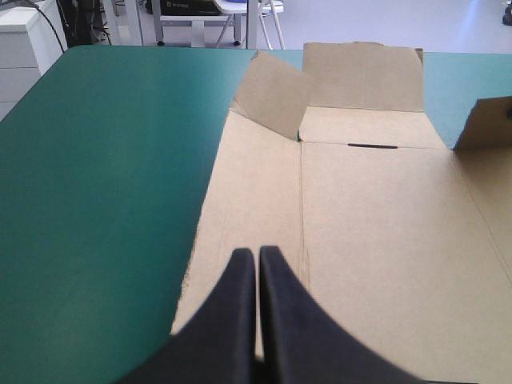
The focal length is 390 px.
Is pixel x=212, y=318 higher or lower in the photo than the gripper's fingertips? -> lower
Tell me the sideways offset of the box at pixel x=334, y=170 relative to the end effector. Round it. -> 3 in to the right
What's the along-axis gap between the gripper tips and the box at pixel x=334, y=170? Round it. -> 10 in
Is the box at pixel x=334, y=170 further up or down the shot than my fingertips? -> up
